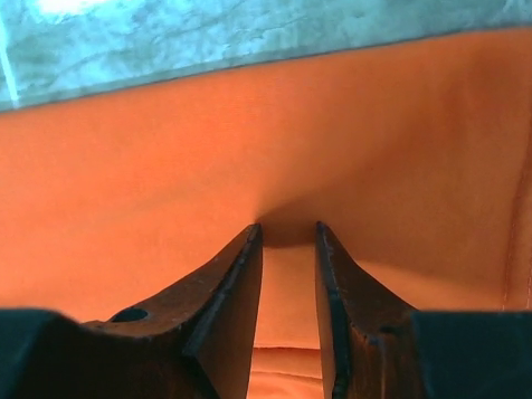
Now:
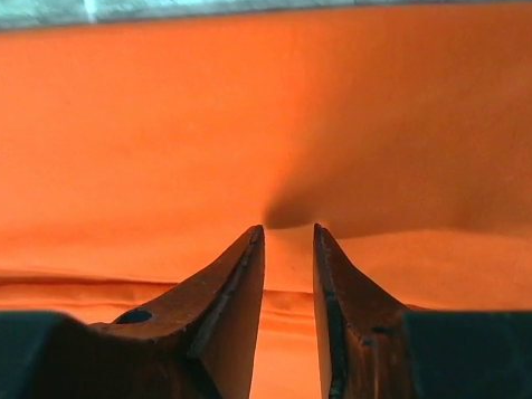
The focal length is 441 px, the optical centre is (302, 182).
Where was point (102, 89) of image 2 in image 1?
[26, 154]
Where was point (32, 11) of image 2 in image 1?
out of view
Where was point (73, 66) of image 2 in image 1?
[0, 135]
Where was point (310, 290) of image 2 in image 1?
hidden
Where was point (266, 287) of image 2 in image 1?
hidden
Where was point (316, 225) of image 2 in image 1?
moved
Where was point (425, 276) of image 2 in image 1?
hidden
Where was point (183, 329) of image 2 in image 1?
on the gripper
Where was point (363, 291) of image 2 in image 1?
on the gripper
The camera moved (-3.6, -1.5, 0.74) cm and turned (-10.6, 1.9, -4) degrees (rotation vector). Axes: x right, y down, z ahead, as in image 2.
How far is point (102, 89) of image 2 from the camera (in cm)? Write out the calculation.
Same point in image 1: (26, 154)
Lens distortion: small
Without the rotation = (26, 154) rotated by (10.6, -1.9, 4) degrees = (1, 47)
Shift in x = 1 - 102 = -101 px
Pixels from centre = 1 - 302 = -301 px
Depth = (focal length × move right - pixels from centre × move ahead) / shift = (441 × (-3.6) - (-301) × 0.74) / (-101) = (-1587.6 - (-222.74)) / (-101) = -1364.86 / (-101) = 13.5 cm
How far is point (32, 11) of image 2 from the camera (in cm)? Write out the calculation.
Same point in image 1: out of view, so can't triangulate
Estimated depth ≈ 12.4 cm
